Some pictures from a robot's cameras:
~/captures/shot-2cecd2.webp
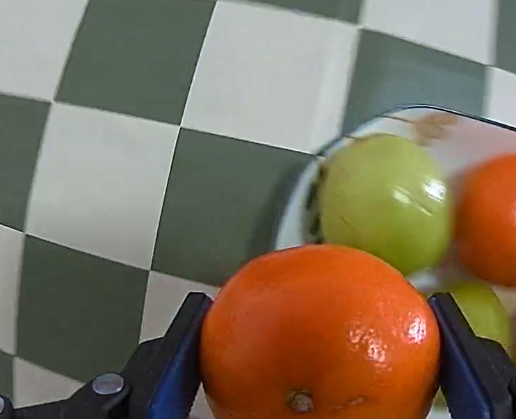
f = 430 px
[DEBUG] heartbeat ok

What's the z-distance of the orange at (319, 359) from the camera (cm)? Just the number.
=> 8.6
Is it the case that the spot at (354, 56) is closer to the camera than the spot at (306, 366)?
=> No
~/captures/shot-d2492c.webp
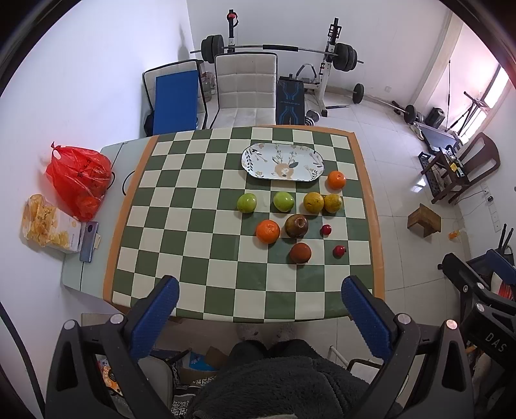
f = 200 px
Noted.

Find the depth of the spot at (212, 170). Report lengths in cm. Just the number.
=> 64.9
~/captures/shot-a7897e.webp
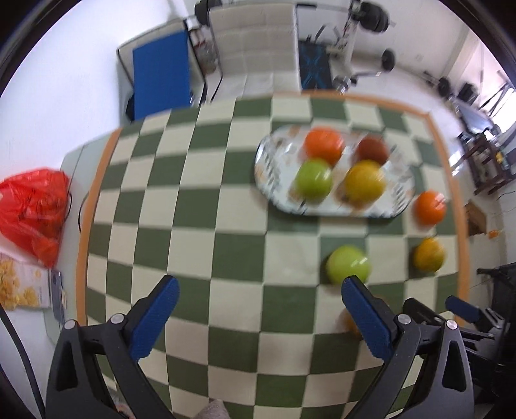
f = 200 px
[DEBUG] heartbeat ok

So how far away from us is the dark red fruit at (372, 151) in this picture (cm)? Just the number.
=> 25.8
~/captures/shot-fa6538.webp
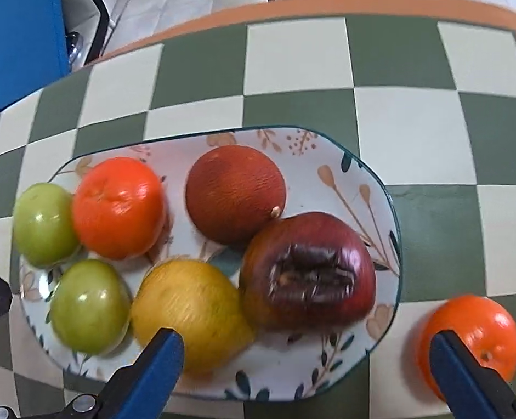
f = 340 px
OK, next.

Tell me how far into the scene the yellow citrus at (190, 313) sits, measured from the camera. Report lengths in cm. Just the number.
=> 15.0
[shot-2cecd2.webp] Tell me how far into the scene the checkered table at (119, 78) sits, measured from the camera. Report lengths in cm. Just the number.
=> 21.9
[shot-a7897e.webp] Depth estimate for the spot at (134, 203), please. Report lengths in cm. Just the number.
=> 33.8
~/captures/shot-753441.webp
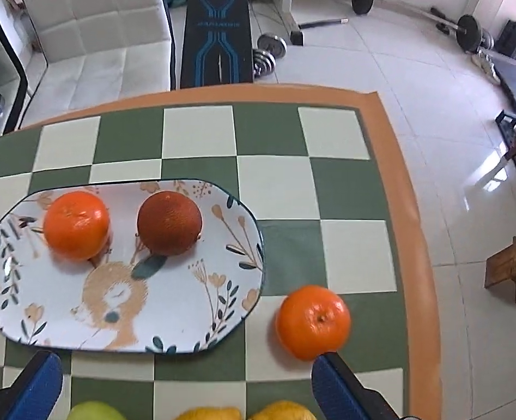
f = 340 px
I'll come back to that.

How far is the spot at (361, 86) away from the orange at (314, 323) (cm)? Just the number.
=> 152.6
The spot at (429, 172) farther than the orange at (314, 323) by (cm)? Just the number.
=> 108.4
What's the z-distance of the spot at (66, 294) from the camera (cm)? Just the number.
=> 26.9
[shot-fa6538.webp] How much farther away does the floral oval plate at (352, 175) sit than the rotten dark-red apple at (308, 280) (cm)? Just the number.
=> 5.1
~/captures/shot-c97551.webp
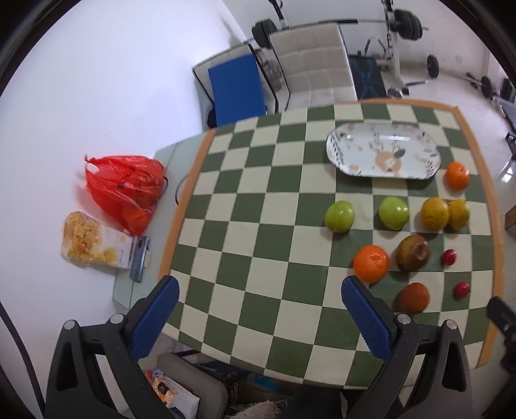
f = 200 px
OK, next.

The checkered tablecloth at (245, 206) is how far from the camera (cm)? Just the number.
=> 47.0
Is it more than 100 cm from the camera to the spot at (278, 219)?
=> No
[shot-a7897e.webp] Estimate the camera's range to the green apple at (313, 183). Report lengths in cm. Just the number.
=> 25.5
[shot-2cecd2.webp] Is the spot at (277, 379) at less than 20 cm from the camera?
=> Yes
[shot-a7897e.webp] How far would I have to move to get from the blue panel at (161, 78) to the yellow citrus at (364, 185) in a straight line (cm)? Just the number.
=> 94.1
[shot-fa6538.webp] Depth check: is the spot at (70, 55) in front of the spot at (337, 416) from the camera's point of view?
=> No
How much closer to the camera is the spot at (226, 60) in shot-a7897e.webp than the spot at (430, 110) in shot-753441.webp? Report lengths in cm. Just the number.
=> 77.3
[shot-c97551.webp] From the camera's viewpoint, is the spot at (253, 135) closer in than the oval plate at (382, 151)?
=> No
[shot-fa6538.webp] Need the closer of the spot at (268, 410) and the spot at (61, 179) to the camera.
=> spot at (268, 410)
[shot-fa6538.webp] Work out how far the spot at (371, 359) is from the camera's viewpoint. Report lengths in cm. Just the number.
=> 18.1
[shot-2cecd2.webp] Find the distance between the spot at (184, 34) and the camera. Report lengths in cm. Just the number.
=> 21.8
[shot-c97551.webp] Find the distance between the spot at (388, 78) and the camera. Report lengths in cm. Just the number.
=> 132.1
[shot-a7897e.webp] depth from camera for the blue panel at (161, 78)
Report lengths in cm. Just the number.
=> 65.3
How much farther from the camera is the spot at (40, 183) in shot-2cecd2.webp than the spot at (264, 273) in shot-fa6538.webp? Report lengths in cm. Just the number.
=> 8.1
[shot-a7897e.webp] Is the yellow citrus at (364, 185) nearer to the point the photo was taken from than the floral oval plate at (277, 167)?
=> Yes
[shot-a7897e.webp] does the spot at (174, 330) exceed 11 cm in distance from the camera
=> Yes
